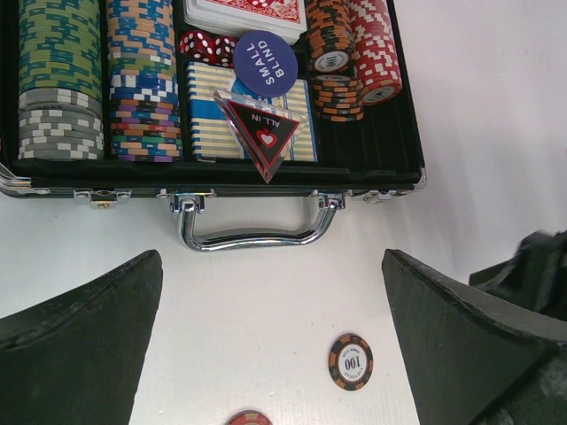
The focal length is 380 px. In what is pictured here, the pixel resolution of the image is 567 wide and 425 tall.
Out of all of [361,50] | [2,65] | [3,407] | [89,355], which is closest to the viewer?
[3,407]

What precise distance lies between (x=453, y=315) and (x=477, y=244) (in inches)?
13.08

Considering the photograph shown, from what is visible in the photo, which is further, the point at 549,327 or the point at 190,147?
the point at 190,147

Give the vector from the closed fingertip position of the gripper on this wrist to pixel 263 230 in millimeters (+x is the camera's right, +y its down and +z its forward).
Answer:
(-10, -5, 128)

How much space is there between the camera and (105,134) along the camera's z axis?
0.692 feet

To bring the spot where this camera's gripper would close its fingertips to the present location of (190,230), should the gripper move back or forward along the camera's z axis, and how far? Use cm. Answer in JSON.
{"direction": "forward", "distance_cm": 8.5}

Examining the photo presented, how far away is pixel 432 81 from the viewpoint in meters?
0.405

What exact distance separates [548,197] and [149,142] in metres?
0.475

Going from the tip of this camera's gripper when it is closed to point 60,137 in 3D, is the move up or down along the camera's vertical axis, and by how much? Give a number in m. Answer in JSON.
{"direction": "up", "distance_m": 0.055}

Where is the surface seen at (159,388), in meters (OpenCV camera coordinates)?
(-0.074, 0.105, 0.224)

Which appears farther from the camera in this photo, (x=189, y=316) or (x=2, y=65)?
(x=189, y=316)

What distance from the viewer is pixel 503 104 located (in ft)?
1.512

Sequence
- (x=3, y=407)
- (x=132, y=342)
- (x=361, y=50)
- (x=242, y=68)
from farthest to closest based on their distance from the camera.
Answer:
(x=361, y=50), (x=242, y=68), (x=132, y=342), (x=3, y=407)

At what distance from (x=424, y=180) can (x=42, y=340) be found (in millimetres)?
301

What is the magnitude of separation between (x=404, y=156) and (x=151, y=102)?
211 mm

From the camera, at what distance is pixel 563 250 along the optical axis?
8.45 inches

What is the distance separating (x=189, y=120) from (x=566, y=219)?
47.8 cm

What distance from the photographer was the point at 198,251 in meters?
0.246

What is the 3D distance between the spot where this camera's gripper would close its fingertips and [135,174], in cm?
10.2

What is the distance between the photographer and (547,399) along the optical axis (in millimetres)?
62

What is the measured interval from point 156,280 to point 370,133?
0.785 feet

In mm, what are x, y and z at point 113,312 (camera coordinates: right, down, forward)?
(-47, 28, 104)

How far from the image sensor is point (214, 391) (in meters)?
0.239

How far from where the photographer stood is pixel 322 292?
0.290 m

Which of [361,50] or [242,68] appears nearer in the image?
[242,68]

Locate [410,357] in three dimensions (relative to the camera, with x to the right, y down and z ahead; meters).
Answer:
(0.041, 0.046, 0.122)

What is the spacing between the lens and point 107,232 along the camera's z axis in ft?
0.749
